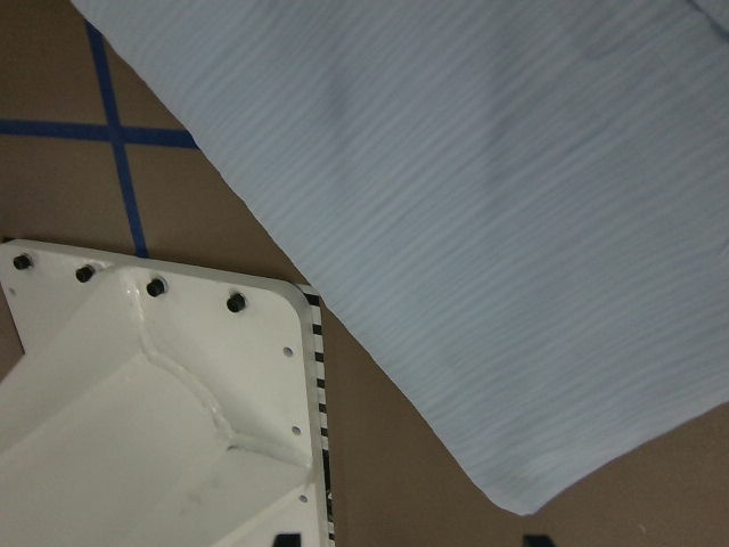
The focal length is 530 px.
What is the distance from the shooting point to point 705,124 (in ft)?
0.615

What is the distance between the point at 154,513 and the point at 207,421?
0.225 feet

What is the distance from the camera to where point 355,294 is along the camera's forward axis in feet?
0.870

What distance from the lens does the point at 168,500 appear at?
32.9cm

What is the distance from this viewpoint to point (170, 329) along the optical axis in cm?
35.5

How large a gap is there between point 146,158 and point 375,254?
15.3 centimetres

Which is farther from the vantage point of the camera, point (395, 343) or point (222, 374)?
point (222, 374)

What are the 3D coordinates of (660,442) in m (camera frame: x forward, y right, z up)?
(0.260, 0.145, -0.085)

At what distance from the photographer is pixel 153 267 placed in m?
0.332

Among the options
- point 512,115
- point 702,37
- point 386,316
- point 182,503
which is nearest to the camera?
point 702,37

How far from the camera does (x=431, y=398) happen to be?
0.883 ft

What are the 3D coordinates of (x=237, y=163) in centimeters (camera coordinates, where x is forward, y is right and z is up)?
(26.1, -6.4, 5.4)

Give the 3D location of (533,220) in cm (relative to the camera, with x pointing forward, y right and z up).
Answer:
(22.3, 7.1, 2.2)

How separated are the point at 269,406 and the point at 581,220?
231 mm

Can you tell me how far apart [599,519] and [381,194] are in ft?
0.714

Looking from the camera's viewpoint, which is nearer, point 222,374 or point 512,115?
point 512,115

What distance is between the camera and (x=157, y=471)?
0.339 meters

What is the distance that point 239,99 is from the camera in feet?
0.807

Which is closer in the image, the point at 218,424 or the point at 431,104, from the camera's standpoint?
the point at 431,104

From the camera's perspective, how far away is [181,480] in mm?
342

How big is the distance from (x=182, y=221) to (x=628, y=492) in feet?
0.956

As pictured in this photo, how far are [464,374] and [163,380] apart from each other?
0.727ft

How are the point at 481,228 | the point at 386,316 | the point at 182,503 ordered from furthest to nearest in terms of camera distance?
the point at 182,503 > the point at 386,316 > the point at 481,228
